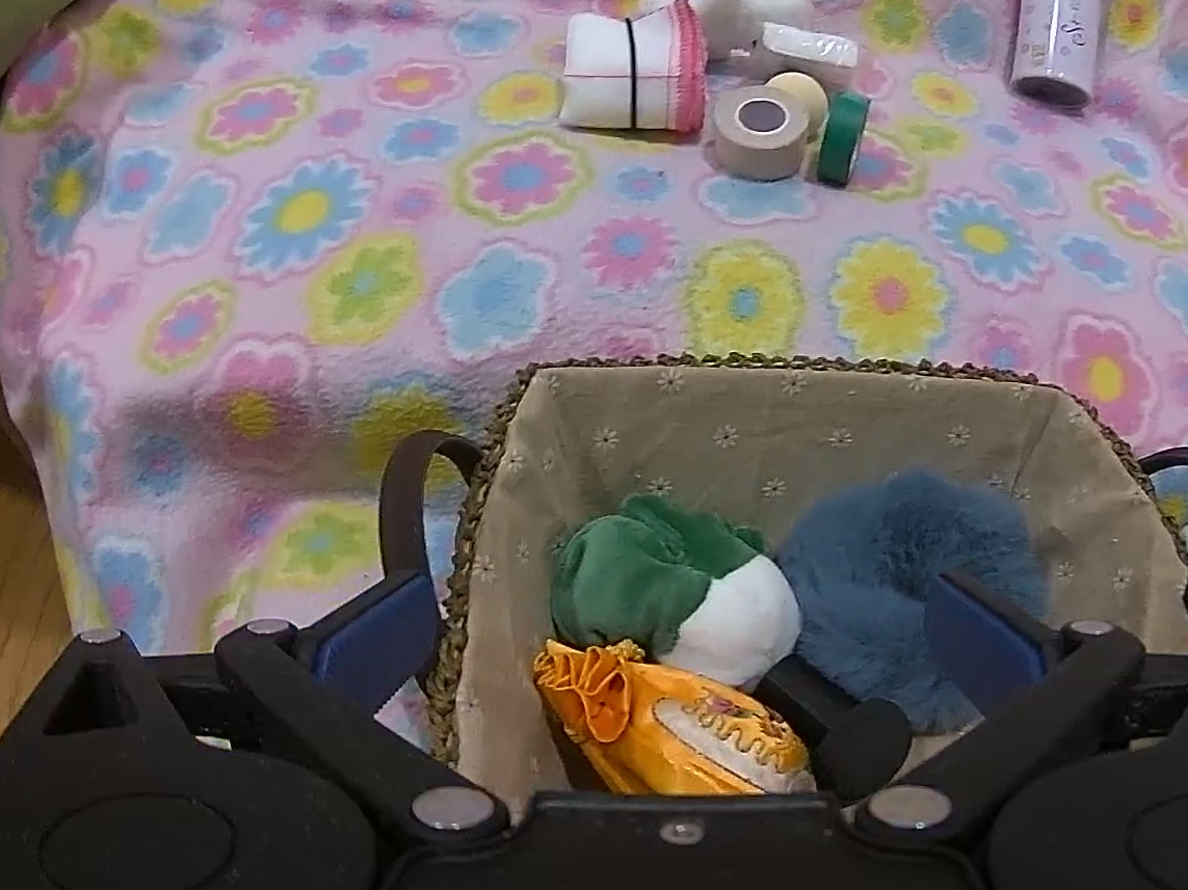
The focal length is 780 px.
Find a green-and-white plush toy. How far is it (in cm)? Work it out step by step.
Pixel: (663, 576)
Opposite edges: (559, 556), (799, 619)
Apparent span = √((799 − 559)² + (619 − 556)²) = 248 px
Actual span ≈ 8.7 cm
Depth = focal length × actual span / apparent span = 780 × 8.7 / 248 = 27.4 cm
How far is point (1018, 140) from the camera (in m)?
0.463
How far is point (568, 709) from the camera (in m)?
0.223
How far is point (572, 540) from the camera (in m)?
0.269
